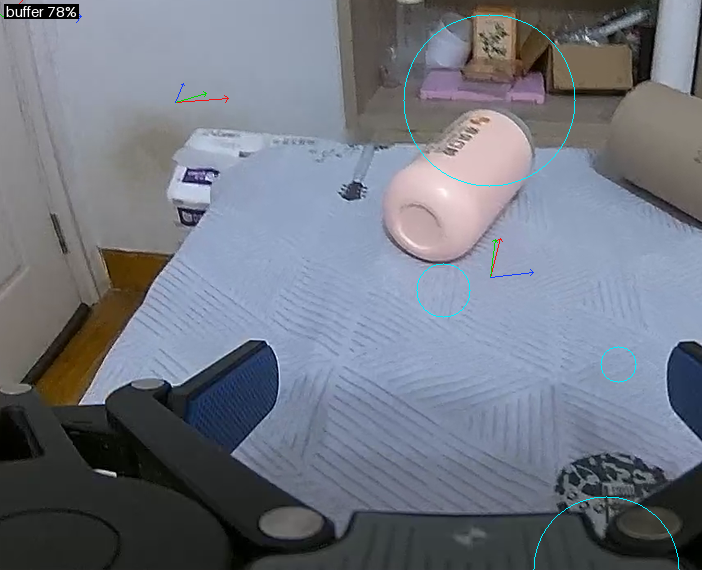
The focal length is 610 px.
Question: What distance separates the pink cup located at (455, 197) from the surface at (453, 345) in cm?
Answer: about 8 cm

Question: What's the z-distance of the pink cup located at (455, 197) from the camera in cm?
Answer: about 32 cm

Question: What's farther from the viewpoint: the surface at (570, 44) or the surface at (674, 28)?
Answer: the surface at (570, 44)

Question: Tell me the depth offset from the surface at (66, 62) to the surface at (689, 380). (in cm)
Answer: about -114 cm

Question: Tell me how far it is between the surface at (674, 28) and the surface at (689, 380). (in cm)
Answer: about 71 cm

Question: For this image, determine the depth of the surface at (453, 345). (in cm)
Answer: about 29 cm

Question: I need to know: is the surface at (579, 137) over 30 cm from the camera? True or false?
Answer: true

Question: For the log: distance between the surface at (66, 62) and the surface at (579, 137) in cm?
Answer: about 116 cm

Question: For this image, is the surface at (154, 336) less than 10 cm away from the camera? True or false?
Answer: false

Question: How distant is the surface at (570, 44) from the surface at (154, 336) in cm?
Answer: about 72 cm

